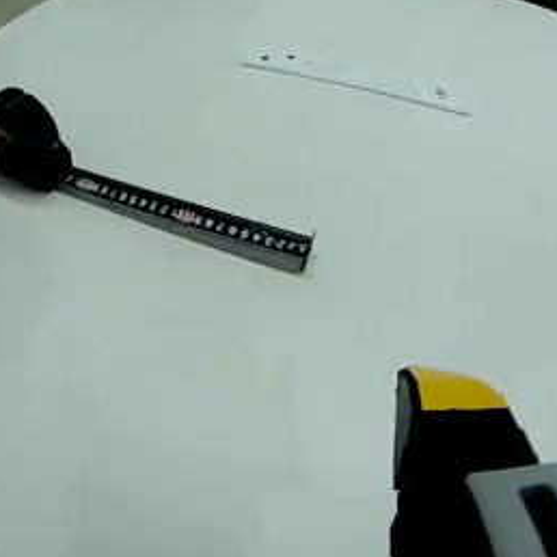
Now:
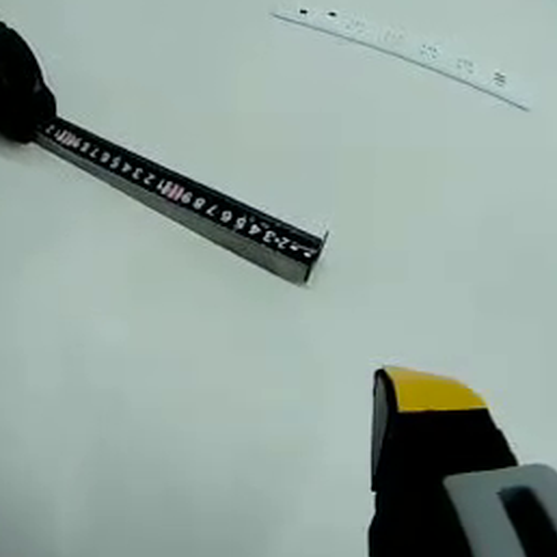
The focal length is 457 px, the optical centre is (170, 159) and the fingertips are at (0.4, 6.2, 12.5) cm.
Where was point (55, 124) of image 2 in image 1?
[73, 173]
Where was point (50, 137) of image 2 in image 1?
[71, 184]
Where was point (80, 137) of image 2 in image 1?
[99, 182]
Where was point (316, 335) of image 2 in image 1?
[312, 320]
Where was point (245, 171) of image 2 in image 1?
[238, 195]
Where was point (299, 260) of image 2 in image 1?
[295, 255]
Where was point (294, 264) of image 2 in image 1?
[291, 259]
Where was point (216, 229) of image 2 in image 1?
[225, 242]
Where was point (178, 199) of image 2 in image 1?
[191, 222]
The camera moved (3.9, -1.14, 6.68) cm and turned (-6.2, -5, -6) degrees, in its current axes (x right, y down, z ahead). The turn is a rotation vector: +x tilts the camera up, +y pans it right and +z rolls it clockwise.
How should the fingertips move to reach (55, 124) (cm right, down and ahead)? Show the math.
In image 1: (73, 173)
Lens distortion: small
Without the rotation = (73, 173) rotated by (6.2, 5, 6) degrees = (115, 116)
Disparity in x = 115 - 55 = 60 px
Pixels from centre = 115 - 170 = -55 px
Depth = (focal length * move right - pixels from centre * move ahead) / disparity = (457 * 3.9 - (-55) * 6.68) / 60 = (1782.3 - (-367.4)) / 60 = 2149.7 / 60 = 35.8 cm
Right of the camera: about -9.2 cm
Down from the camera: about -2.9 cm
From the fingertips = (right, down, depth) - fingertips = (-9.2, -2.9, 35.8) - (0.4, 6.2, 12.5) = (-9.6, -9.1, 23.3) cm
Is that point where the fingertips would close? no
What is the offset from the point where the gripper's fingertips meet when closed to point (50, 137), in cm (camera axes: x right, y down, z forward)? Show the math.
In image 1: (71, 184)
Lens distortion: small
Without the rotation = (71, 184) rotated by (6.2, 5, 6) degrees = (113, 126)
Disparity in x = 113 - 50 = 63 px
Pixels from centre = 113 - 170 = -57 px
Depth = (focal length * move right - pixels from centre * move ahead) / disparity = (457 * 3.9 - (-57) * 6.68) / 63 = (1782.3 - (-380.76)) / 63 = 2163.06 / 63 = 34.3 cm
Right of the camera: about -9.2 cm
Down from the camera: about -1.8 cm
From the fingertips = (right, down, depth) - fingertips = (-9.2, -1.8, 34.3) - (0.4, 6.2, 12.5) = (-9.6, -8.0, 21.8) cm
Is that point where the fingertips would close? no
